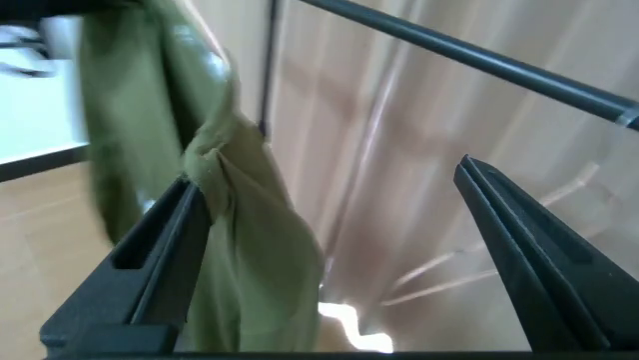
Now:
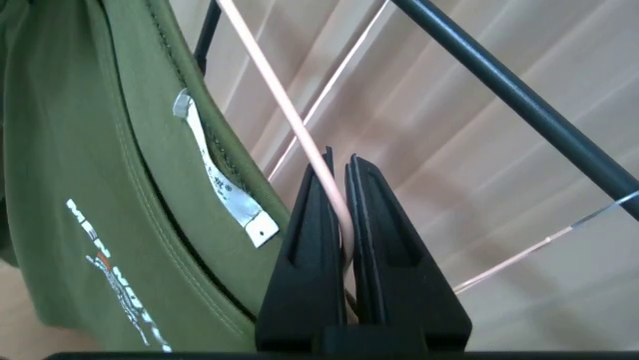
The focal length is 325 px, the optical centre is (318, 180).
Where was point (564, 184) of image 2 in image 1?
[621, 139]
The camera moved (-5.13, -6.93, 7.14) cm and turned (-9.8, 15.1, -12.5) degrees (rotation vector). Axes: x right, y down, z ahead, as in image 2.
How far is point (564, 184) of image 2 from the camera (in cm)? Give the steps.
Match in image 1: (621, 139)
Lens distortion: small
Without the rotation = (621, 139) rotated by (9.8, -15.1, 12.5) degrees = (501, 142)
Parallax in x = 501 - 564 = -63 px
Pixels from centre = 501 - 318 = 183 px
Depth = (focal length * move right - pixels from centre * move ahead) / parallax = (325 * (-5.13) - 183 * 7.14) / (-63) = (-1667.25 - 1306.62) / (-63) = -2973.87 / (-63) = 47.2 cm
